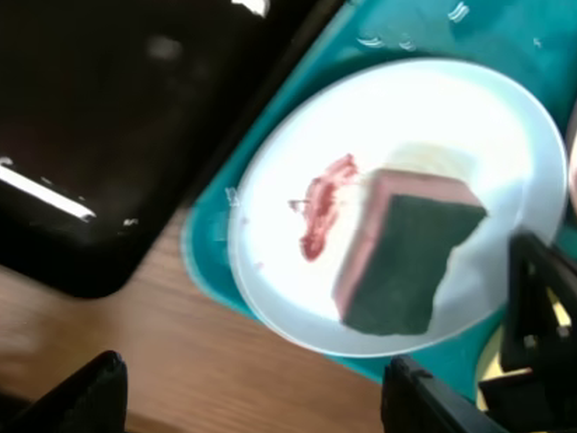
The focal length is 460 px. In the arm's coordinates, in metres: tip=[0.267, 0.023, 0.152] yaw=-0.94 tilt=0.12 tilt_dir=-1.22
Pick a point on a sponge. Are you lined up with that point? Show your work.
Sponge: pixel (423, 217)
Where the gripper would land: (219, 137)
Gap right in the picture ≈ 0.103 m
Gap up in the picture ≈ -0.037 m
Picture right, in the arm's axes = (cos(yaw), sin(yaw)) = (cos(-0.94), sin(-0.94)) = (0.590, -0.808)
Picture up, in the arm's axes = (-sin(yaw), cos(yaw)) = (0.808, 0.590)
Move = gap right · picture right + gap up · picture up = 0.103 · (0.590, -0.808) + (-0.037) · (0.808, 0.590) = (0.031, -0.105) m
Goal = tip + move = (0.267, 0.023) + (0.031, -0.105) = (0.298, -0.082) m
Distance to move = √(0.031² + (-0.105)²) = 0.109 m
Lined up (within 0.02 m)? 0.109 ≥ 0.02, so no
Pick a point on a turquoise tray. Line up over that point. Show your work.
Turquoise tray: pixel (525, 17)
Where the gripper would land: (219, 137)
Gap right in the picture ≈ 0.150 m
Gap up in the picture ≈ 0.058 m
Picture right, in the arm's axes = (cos(yaw), sin(yaw)) = (cos(-0.94), sin(-0.94)) = (0.590, -0.808)
Picture up, in the arm's axes = (-sin(yaw), cos(yaw)) = (0.808, 0.590)
Move = gap right · picture right + gap up · picture up = 0.150 · (0.590, -0.808) + 0.058 · (0.808, 0.590) = (0.135, -0.087) m
Goal = tip + move = (0.267, 0.023) + (0.135, -0.087) = (0.402, -0.064) m
Distance to move = √(0.135² + (-0.087)²) = 0.161 m
Lined up already (within 0.02 m)? 0.161 ≥ 0.02, so no
